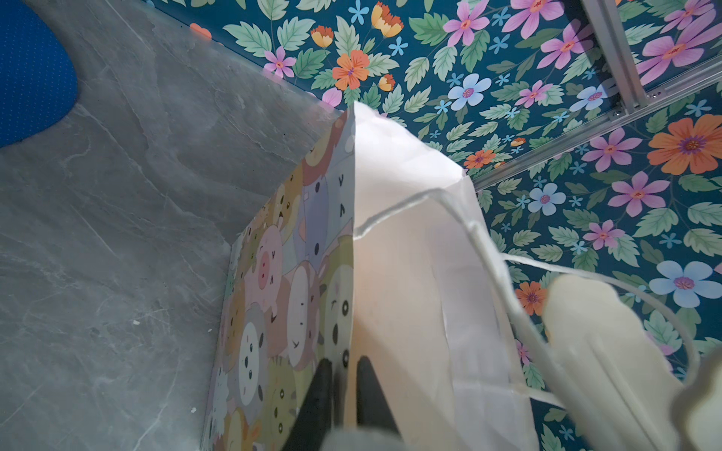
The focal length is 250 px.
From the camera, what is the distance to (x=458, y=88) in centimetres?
54.5

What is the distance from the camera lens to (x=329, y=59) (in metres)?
0.479

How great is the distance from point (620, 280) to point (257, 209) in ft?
2.633

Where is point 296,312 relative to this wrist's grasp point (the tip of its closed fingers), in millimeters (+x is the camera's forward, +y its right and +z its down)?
(33, -25, -11)

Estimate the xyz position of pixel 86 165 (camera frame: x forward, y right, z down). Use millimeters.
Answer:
(273, -285, -63)

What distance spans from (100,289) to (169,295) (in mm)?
58

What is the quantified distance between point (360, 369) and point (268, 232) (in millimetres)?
140

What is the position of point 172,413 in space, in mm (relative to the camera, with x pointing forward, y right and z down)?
(253, -177, 176)

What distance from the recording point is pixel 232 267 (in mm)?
297

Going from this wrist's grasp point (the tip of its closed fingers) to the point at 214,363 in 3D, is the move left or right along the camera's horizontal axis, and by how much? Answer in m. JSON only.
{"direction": "left", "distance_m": 0.148}

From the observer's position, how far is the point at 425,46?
0.466 metres

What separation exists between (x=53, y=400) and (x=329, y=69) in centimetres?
55.7

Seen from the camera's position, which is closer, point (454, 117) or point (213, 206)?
point (213, 206)

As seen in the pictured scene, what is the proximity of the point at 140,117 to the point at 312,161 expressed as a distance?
0.314 metres

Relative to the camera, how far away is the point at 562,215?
26.77 inches

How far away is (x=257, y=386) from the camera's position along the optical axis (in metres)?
0.154

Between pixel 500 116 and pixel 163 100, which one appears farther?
pixel 500 116

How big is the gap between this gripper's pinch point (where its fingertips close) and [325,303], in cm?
2.5

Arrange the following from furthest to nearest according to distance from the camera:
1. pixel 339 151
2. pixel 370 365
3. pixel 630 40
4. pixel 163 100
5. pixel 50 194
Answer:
1. pixel 630 40
2. pixel 163 100
3. pixel 50 194
4. pixel 339 151
5. pixel 370 365

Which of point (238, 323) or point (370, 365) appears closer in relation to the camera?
point (370, 365)

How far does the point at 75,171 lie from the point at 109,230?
6.9 centimetres

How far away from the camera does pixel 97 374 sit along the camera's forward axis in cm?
23.2

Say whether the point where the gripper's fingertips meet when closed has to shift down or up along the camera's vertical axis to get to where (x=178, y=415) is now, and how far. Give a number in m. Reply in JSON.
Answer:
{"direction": "down", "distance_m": 0.128}

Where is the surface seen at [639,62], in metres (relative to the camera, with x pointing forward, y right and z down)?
(0.505, 0.585, -0.311)

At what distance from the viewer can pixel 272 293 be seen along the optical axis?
16.3 cm

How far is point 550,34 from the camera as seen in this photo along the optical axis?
1.496ft

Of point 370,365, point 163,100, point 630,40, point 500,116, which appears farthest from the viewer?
point 500,116
